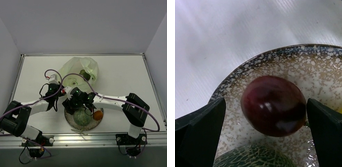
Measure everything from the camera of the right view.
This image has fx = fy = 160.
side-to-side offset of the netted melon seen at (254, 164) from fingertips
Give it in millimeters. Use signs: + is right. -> -8
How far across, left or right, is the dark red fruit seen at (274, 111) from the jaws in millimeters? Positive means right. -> +7
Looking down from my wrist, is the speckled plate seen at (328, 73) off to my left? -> no
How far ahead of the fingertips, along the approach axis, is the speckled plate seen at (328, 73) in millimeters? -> 36
